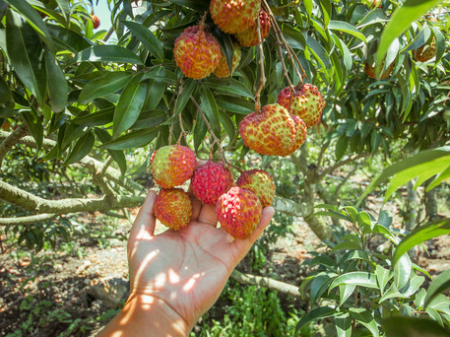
> how far away is the lychee stem @ (261, 67) from the camera in this shot
(Unit: m)
roughly 0.306 m
> Please tell me whether the surface at (36, 62) or the surface at (175, 169) is farther from the camera.
the surface at (175, 169)
> I'd like the distance from the camera to the lychee fruit @ (269, 130). (Unit: m)
roughly 0.322 m
> At what distance from the camera does the bunch of lychee @ (208, 191) appear? (Unit: m)
roughly 0.353 m
> Estimate the distance between the camera and the surface at (310, 115). (Unit: m)
roughly 0.358 m
> Depth estimate for the surface at (171, 76), please. (Unit: m)
roughly 0.334 m
> How much is the distance from the surface at (171, 76) to the lychee stem @ (261, 67)? (Unit: m)
roughly 0.075 m
